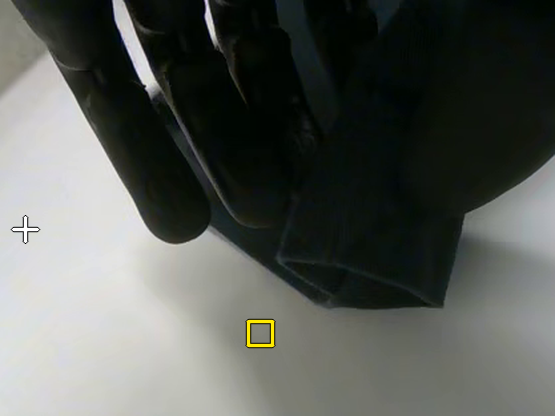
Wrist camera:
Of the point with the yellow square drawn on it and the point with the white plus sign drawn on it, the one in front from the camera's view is the point with the yellow square drawn on it.
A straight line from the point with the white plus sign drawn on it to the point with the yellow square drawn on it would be 20.2 cm long.
